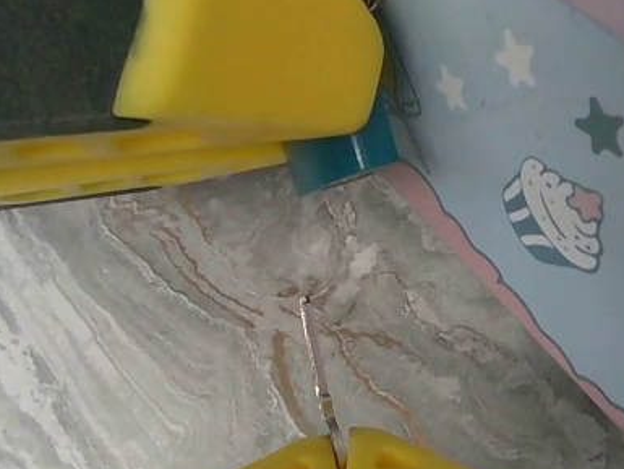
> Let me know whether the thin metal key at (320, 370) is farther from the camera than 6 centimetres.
Yes
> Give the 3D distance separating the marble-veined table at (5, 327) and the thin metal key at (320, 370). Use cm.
Around 9 centimetres
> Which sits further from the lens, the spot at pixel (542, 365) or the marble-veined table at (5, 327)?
The marble-veined table at (5, 327)
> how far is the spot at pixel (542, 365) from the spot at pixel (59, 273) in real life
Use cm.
Around 13 centimetres
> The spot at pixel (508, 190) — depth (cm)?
Around 9 centimetres
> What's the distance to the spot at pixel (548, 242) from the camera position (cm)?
Around 8 centimetres
